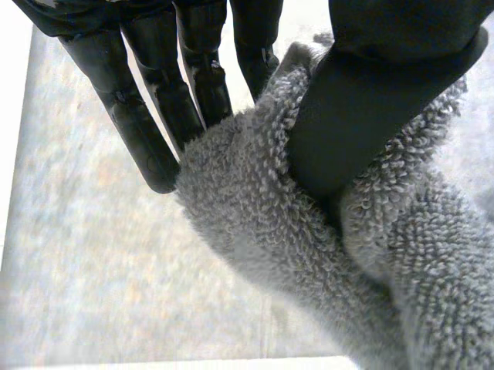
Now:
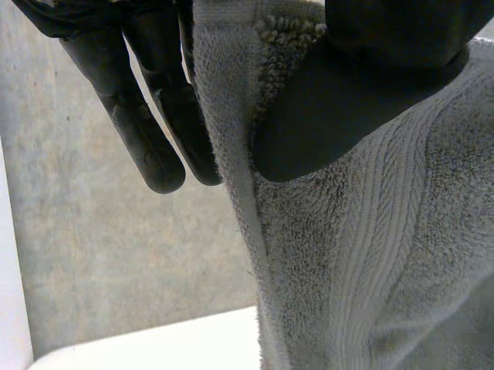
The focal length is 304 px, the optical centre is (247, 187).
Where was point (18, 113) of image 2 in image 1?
[37, 135]
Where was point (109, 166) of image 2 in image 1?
[107, 196]
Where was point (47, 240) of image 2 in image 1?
[32, 257]
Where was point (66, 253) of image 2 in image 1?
[47, 272]
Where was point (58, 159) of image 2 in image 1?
[62, 182]
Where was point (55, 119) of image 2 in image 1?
[69, 145]
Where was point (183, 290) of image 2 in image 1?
[152, 331]
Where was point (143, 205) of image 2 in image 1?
[131, 238]
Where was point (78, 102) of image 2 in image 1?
[92, 134]
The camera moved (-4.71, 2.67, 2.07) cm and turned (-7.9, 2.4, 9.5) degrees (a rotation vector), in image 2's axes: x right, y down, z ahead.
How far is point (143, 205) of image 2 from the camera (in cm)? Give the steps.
Match in image 1: (131, 238)
Lens distortion: small
Corrected for the turn = (131, 238) rotated by (7.9, -2.4, -9.5) degrees = (125, 216)
Disparity in x = 125 - 143 = -18 px
Pixels from centre = 125 - 247 = -122 px
Depth = (focal length × move right - pixels from centre × move ahead) / disparity = (304 × (-4.71) - (-122) × 2.07) / (-18) = (-1431.84 - (-252.54)) / (-18) = -1179.3 / (-18) = 65.5 cm
